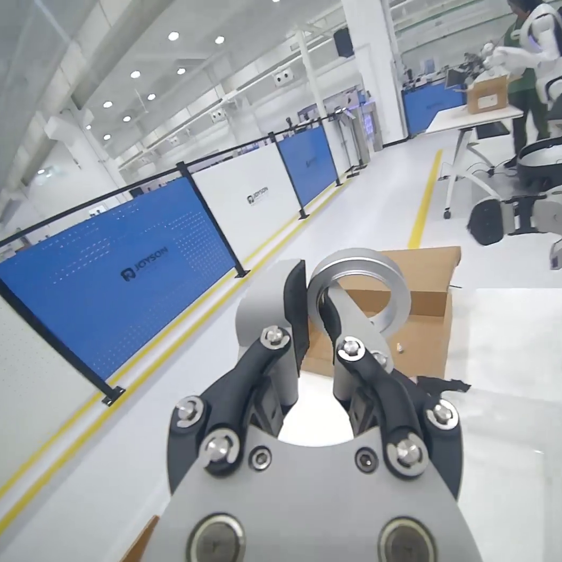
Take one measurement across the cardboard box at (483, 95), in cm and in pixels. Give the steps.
Real span ≈ 21.0 cm
Opposite edges: (467, 99), (507, 91)
Span in pixels = sqrt((507 - 467)^2 + (99 - 91)^2) = 41 px
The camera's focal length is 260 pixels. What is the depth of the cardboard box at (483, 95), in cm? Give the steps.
Distance from the camera = focal length * real span / span in pixels = 260 * 21.0 / 41 = 133.2 cm
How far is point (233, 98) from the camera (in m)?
5.024
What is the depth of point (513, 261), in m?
1.359
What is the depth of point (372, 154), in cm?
457.4
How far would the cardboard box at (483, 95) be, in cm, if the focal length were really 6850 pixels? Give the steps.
Distance from the camera = focal length * real span / span in pixels = 6850 * 21.0 / 41 = 3508.5 cm
